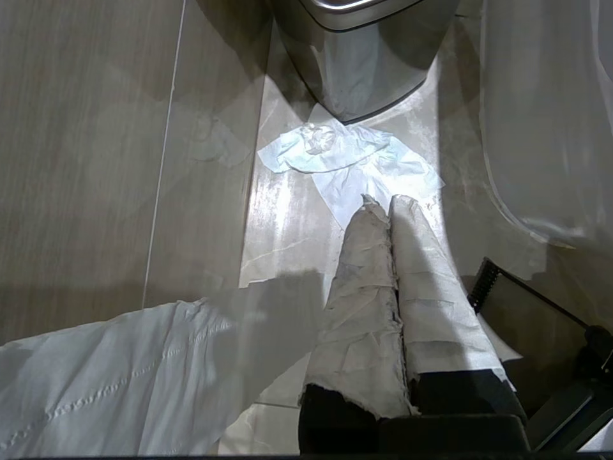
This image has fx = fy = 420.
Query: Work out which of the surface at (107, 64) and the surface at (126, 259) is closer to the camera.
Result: surface at (107, 64)
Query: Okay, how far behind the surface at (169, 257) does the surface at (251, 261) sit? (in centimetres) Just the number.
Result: 22.6
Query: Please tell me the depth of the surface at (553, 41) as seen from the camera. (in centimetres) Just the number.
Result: 41.7
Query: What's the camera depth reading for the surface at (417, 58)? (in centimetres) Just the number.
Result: 49.5
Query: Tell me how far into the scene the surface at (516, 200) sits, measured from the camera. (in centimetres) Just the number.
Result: 57.9
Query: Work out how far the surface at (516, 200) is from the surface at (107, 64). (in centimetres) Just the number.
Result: 53.1
